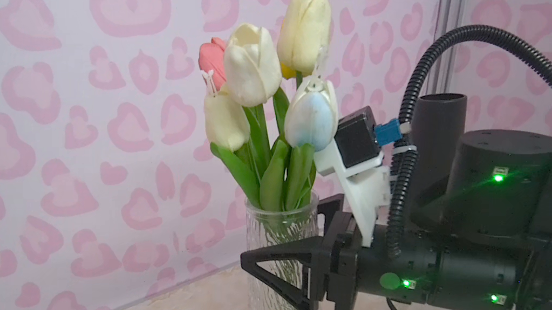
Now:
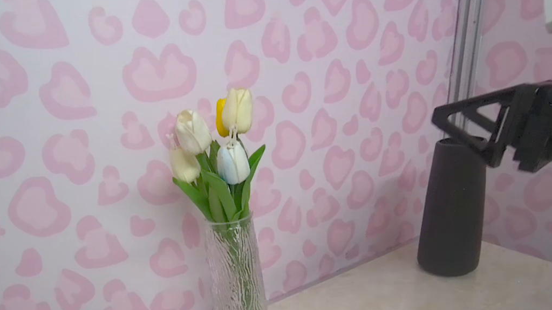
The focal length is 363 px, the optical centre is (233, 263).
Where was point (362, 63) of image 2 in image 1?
[347, 12]
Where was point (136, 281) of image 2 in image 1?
[107, 232]
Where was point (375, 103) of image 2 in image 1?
[358, 57]
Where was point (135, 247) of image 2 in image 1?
[106, 195]
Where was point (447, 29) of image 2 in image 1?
out of view
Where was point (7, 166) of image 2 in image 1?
out of view
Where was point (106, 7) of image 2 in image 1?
out of view
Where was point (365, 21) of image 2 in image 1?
out of view
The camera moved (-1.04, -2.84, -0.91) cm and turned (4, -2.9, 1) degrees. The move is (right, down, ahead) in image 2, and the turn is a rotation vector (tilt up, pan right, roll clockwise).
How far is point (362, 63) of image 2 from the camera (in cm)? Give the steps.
Same point in image 1: (347, 12)
Lens distortion: small, but non-square pixels can throw off triangulation
Estimated depth ≈ 62.7 cm
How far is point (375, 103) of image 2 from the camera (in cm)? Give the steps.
Same point in image 1: (358, 57)
Lens distortion: small, but non-square pixels can throw off triangulation
Estimated depth ≈ 66.6 cm
